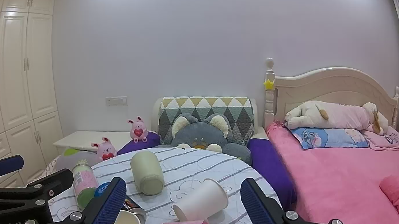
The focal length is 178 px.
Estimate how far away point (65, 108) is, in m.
1.73
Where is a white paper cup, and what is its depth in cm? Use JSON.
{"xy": [201, 203], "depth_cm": 29.5}
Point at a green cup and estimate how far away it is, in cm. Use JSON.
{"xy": [148, 177], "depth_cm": 38.2}
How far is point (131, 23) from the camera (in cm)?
124.5
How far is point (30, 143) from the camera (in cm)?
136.9
